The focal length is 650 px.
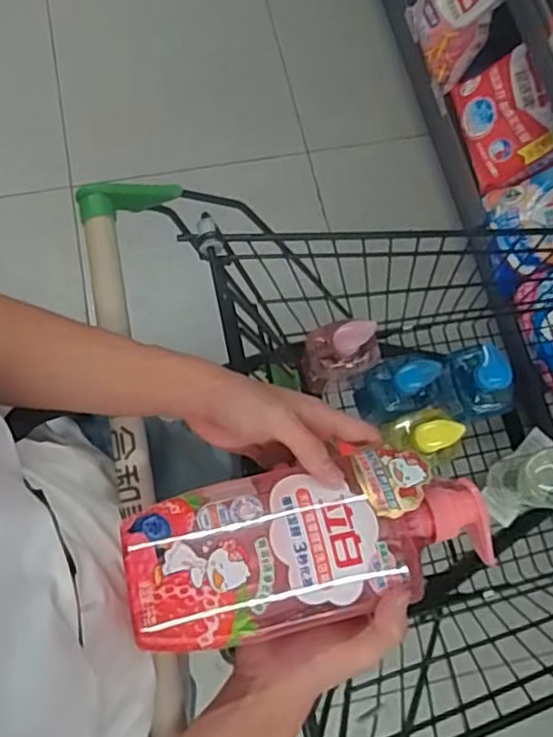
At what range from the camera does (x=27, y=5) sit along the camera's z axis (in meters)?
1.853

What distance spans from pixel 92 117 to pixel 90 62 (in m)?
0.270

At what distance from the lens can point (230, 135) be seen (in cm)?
168.0

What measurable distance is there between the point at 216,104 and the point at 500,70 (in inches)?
28.83

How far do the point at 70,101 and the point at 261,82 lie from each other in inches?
20.82

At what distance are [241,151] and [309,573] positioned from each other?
4.676ft

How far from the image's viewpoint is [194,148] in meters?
1.652

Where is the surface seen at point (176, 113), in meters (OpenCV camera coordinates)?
(-0.278, -0.713, 1.721)

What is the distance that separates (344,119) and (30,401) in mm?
1465

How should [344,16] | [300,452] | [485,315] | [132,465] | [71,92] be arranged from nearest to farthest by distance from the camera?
[300,452]
[132,465]
[485,315]
[71,92]
[344,16]

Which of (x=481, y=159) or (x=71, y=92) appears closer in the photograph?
(x=481, y=159)

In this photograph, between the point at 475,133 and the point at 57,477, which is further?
the point at 475,133

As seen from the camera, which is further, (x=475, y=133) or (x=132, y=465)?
(x=475, y=133)

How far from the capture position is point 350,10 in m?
1.835

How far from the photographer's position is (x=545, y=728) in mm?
1476

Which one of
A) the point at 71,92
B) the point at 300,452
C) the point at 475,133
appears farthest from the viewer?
the point at 71,92

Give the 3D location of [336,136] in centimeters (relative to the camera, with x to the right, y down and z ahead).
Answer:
(15.5, -61.1, 165.2)

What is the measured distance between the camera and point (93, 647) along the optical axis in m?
0.394

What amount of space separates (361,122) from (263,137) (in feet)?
0.880

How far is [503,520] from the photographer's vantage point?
1.024 metres

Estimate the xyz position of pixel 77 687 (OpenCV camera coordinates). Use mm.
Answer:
(-101, 158, 341)

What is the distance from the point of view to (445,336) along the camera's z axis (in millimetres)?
1079

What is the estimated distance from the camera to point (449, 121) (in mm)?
1584
